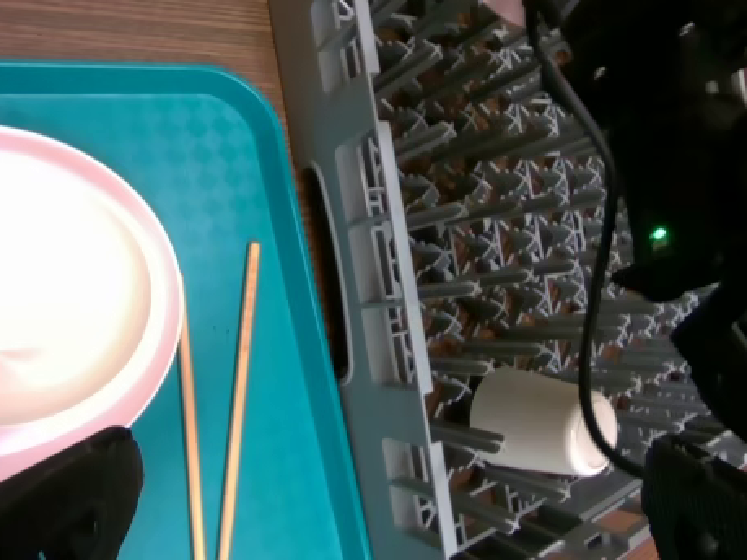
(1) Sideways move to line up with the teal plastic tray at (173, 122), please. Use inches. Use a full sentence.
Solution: The horizontal offset in the image from the tool tip to the teal plastic tray is 5.6 inches to the left.
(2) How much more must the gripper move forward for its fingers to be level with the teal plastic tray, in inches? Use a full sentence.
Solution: Ignoring sideways offset, the teal plastic tray is ahead of the fingertips along the tool axis by 10.8 inches.
